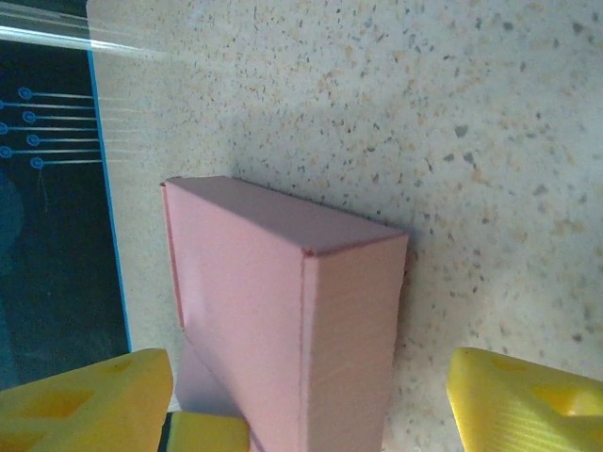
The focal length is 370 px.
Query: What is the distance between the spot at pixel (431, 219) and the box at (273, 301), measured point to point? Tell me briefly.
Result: Roughly 61 mm in a straight line.
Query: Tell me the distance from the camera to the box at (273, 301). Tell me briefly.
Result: Around 127 mm.
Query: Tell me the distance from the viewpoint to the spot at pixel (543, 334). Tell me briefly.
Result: Depth: 104 mm.
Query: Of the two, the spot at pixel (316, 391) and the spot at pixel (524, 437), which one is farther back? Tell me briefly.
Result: Looks like the spot at pixel (316, 391).
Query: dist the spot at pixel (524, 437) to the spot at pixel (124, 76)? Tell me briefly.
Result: Close to 491 mm.
